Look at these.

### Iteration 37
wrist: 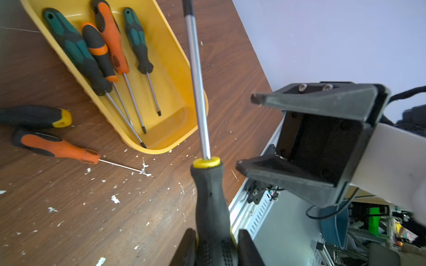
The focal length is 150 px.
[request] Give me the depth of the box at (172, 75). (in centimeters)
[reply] roughly 32.6 cm
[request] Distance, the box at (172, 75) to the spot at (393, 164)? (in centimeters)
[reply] roughly 33.3 cm
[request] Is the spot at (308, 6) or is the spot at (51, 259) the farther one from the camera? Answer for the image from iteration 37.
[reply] the spot at (308, 6)
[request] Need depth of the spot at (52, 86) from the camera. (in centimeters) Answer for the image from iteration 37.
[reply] roughly 22.3 cm

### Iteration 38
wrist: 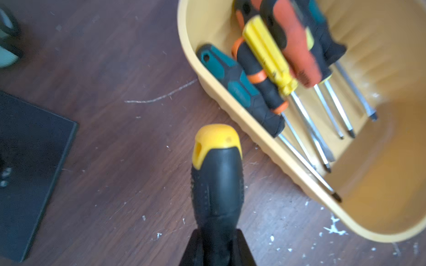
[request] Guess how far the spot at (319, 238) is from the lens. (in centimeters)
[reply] roughly 16.7 cm
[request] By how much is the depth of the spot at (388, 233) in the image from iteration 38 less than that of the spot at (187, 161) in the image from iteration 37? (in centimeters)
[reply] 22.1 cm
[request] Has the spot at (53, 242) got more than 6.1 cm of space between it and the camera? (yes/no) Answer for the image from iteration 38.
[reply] yes
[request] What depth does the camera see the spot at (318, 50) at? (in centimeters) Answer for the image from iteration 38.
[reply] roughly 15.0 cm
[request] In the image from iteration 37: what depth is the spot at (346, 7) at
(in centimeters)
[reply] roughly 41.7 cm
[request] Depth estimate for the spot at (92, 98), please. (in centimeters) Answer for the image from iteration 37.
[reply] roughly 19.3 cm
